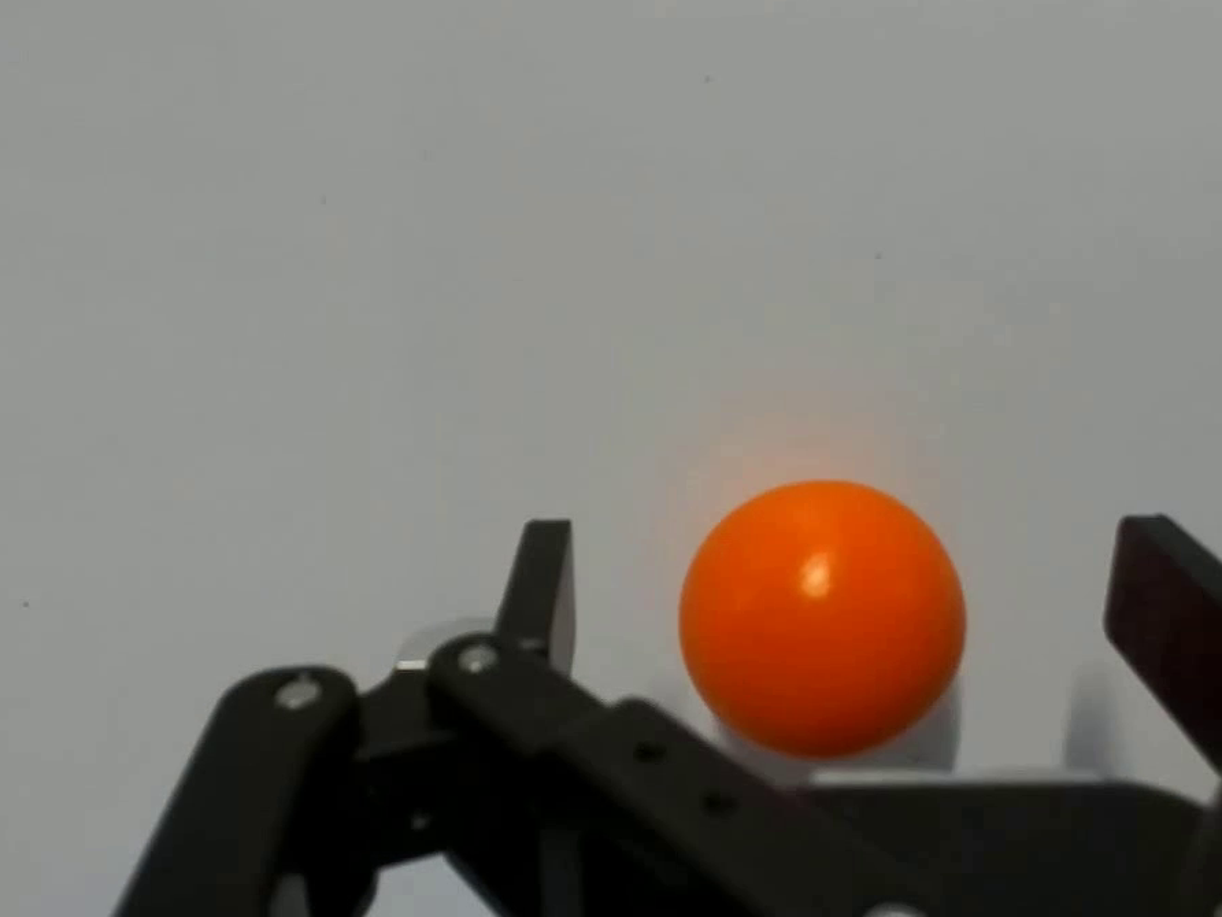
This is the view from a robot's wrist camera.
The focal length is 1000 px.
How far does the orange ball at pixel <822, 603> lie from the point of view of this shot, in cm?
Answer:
Close to 16.5cm.
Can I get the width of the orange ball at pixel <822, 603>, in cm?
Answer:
4.9cm, roughly.
